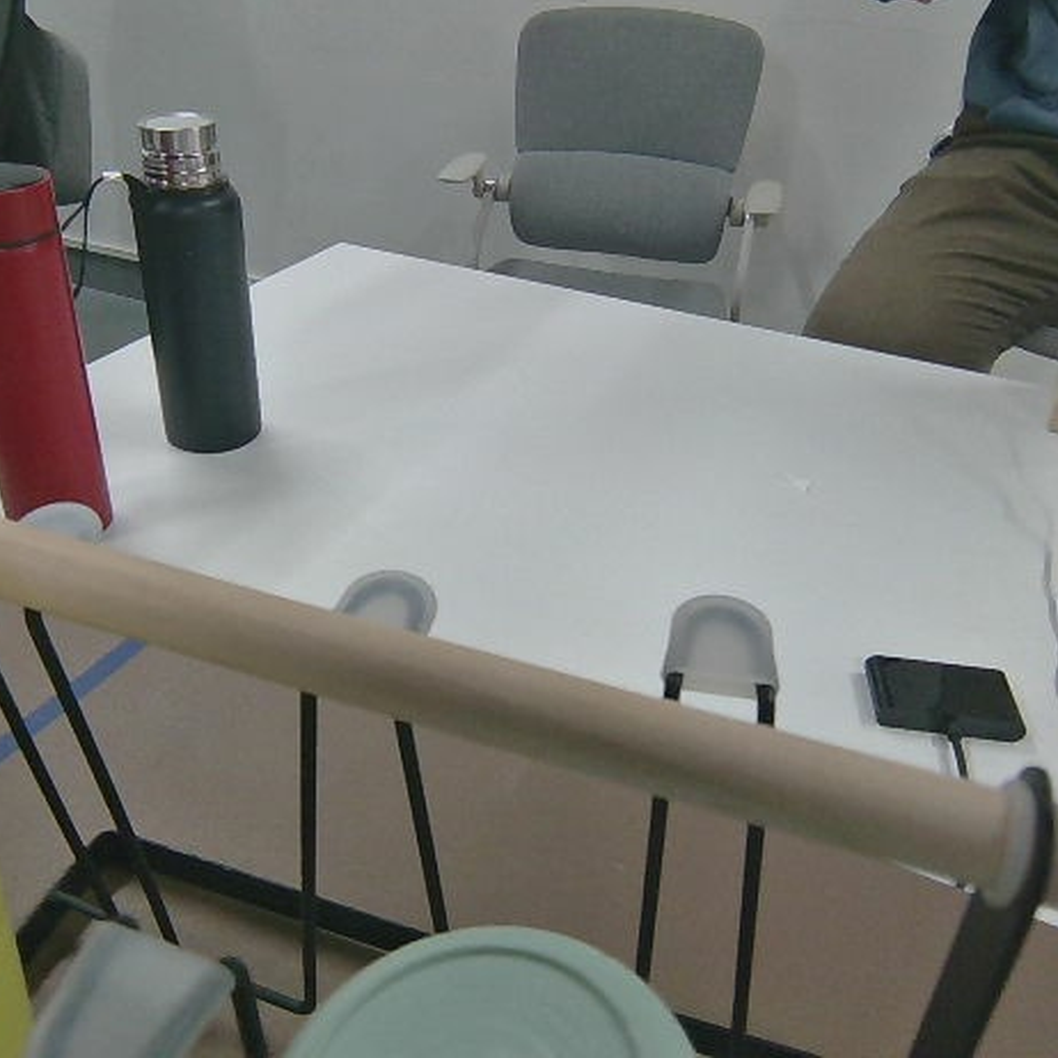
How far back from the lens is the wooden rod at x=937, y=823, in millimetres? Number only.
141
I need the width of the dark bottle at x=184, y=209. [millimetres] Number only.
67
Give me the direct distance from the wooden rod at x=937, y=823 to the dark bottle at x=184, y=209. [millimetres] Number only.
641
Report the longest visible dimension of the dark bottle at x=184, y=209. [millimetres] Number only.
229
